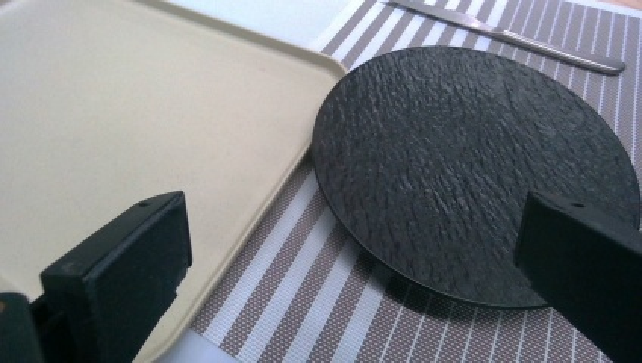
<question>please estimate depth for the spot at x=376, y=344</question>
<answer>17.8 cm.</answer>
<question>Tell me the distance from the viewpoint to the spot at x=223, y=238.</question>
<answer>21.0 cm.</answer>
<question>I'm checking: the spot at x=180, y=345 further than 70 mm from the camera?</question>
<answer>Yes.</answer>
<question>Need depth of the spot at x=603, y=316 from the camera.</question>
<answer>6.8 cm.</answer>
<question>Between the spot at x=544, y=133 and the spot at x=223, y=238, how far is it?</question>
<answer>23.7 cm.</answer>
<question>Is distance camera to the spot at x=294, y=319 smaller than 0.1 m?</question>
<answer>No.</answer>
